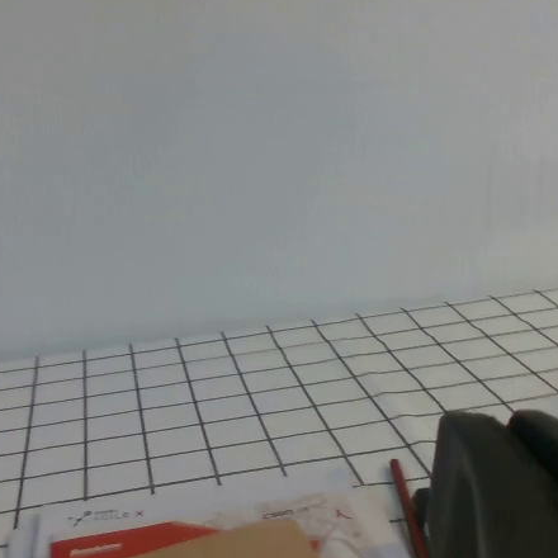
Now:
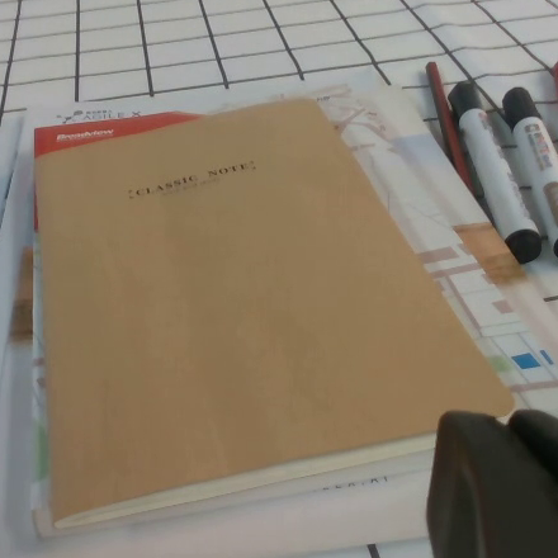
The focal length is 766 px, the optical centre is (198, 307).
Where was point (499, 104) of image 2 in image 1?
hidden
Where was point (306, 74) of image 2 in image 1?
[286, 467]
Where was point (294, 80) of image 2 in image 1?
[277, 475]
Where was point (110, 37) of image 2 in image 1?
[114, 424]
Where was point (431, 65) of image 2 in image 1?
[394, 462]
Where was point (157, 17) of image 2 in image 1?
[154, 403]
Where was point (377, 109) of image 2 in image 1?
[351, 512]
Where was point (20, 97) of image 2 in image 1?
[35, 491]
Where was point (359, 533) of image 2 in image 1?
out of view
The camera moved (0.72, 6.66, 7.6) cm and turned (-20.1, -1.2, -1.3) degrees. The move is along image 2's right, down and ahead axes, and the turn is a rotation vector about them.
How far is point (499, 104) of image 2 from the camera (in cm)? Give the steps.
Match in image 1: hidden, so can't triangulate
Estimated depth ≈ 43.7 cm
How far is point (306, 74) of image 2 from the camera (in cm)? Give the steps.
Match in image 1: (286, 467)
Lens distortion: small
With the camera's turn undone = (286, 467) rotated by (20.1, 1.2, 1.3) degrees = (301, 197)
Disparity in y = 197 - 74 = 123 px
Pixels from centre = 197 - 307 = -110 px
Depth = (focal length * move down - pixels from centre * move ahead) / disparity = (766 * 6.66 - (-110) * 7.6) / 123 = (5101.56 - (-836)) / 123 = 5937.56 / 123 = 48.3 cm
